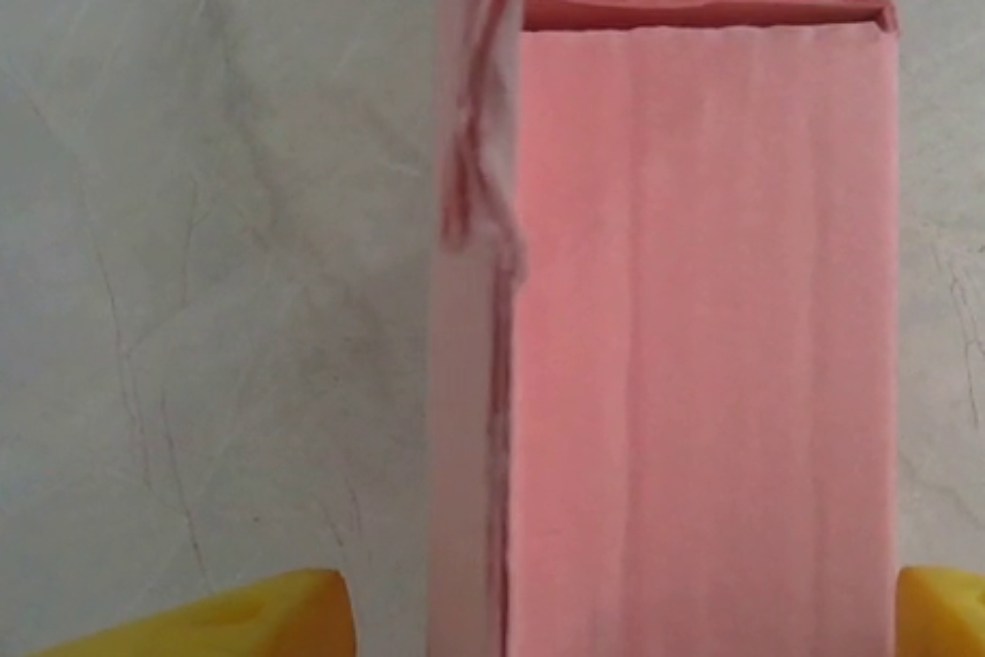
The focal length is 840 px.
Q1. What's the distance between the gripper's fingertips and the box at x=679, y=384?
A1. 3.3 cm in a straight line.

